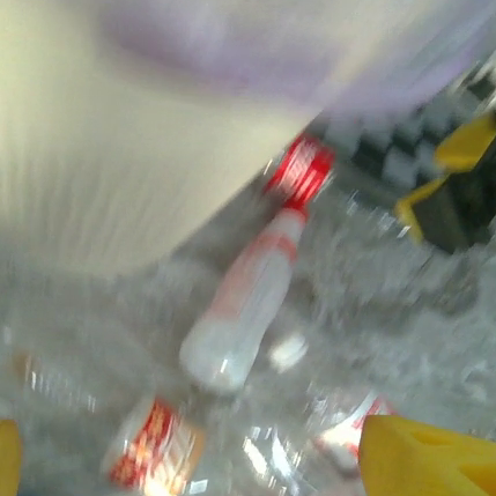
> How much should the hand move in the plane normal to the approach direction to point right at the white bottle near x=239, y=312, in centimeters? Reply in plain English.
To line the gripper up with the white bottle near x=239, y=312 in its own frame, it should move 4.1 cm right and 10.7 cm down.
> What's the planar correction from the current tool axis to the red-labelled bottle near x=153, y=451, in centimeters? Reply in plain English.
Aligning the claw with the red-labelled bottle near x=153, y=451 in the gripper's frame takes 2.1 cm left and 15.5 cm down.
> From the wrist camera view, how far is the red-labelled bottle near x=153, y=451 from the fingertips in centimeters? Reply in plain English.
The gap between the jaw tips and the red-labelled bottle near x=153, y=451 is about 21.1 cm.
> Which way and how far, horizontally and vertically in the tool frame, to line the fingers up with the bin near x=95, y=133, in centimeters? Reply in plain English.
The in-plane displacement from the gripper axis to the bin near x=95, y=133 amounts to 3.9 cm left and 4.2 cm up.
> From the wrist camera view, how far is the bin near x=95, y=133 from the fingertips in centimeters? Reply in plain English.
The gap between the jaw tips and the bin near x=95, y=133 is about 14.1 cm.
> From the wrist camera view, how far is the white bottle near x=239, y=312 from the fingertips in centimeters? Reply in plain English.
The gap between the jaw tips and the white bottle near x=239, y=312 is about 26.0 cm.
